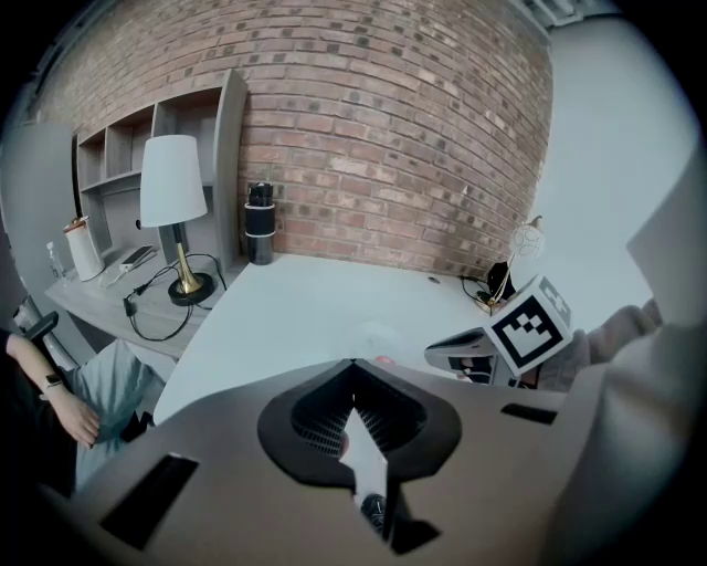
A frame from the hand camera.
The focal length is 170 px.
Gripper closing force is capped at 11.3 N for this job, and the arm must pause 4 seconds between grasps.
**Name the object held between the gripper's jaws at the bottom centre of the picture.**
It is a knife with a pale blade and a dark handle.

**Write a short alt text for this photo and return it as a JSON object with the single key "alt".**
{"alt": "Fisheye view from a gripper over a white table beside a brick wall, with a desk and a seated person on the left"}

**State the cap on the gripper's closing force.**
11.3 N

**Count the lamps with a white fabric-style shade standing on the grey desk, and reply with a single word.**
One

**closer to camera: pixel x=373, y=262 or the black flask located at x=260, y=223?**
the black flask located at x=260, y=223

**depth of pixel x=325, y=292
I need it in centimeters.**
46.3 centimeters

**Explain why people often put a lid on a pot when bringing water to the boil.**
A lid traps heat and steam, so the water boils sooner and uses less energy.

